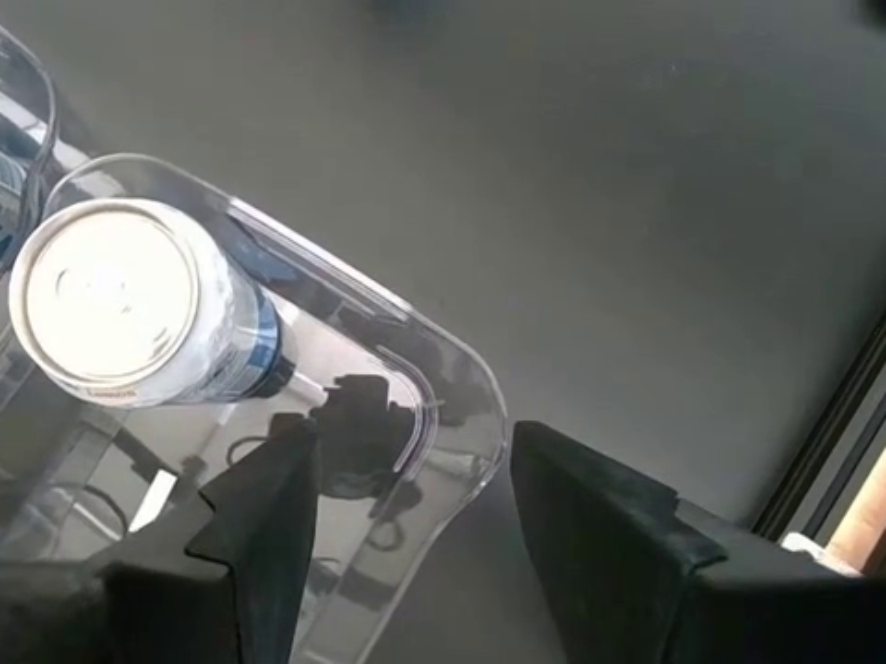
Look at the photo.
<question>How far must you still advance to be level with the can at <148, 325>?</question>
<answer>About 6.5cm</answer>
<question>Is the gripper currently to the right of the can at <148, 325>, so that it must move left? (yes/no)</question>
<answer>Yes</answer>
